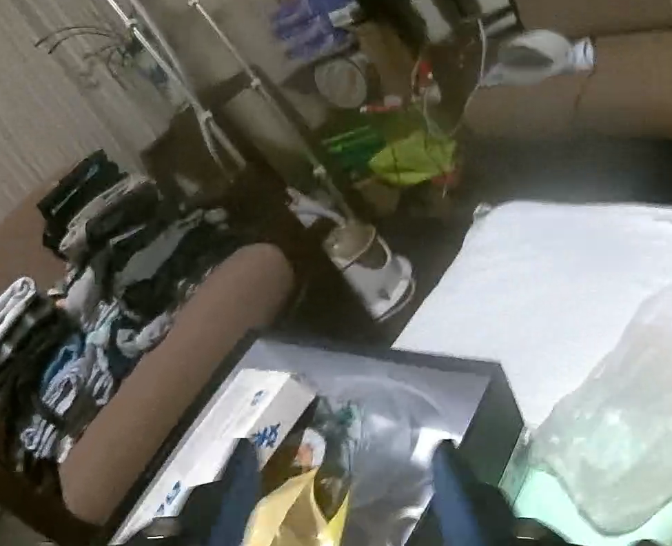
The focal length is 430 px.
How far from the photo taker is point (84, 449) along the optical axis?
2.261 feet

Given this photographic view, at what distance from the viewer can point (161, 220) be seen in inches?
37.59

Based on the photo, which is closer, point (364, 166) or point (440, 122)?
point (440, 122)

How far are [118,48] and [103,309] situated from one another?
0.889 meters

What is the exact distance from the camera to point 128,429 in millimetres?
693

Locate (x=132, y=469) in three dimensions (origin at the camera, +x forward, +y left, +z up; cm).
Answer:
(67.8, 39.3, -36.2)

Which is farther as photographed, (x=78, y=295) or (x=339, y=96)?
(x=339, y=96)

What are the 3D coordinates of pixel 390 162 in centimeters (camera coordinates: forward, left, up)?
(135.1, -17.5, 36.5)

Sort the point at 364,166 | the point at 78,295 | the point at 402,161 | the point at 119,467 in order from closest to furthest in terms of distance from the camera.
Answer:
the point at 119,467 < the point at 78,295 < the point at 402,161 < the point at 364,166

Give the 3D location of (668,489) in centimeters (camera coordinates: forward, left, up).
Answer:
(16.9, -19.9, -12.0)

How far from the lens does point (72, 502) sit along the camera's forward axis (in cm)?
61.8

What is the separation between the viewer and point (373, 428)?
0.260 metres

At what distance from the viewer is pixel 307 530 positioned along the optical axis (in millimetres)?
219

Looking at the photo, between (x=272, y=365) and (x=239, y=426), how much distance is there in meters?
0.096

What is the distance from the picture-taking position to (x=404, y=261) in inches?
53.16

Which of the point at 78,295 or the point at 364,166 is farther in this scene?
the point at 364,166

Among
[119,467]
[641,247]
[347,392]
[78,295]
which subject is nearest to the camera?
[347,392]

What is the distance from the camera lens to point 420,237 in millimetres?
1461

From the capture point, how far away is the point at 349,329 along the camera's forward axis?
1.052 m

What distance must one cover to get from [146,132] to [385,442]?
1.474m

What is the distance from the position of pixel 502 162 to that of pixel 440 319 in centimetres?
70.6

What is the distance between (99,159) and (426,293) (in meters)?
0.992

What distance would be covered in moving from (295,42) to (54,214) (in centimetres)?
126.7
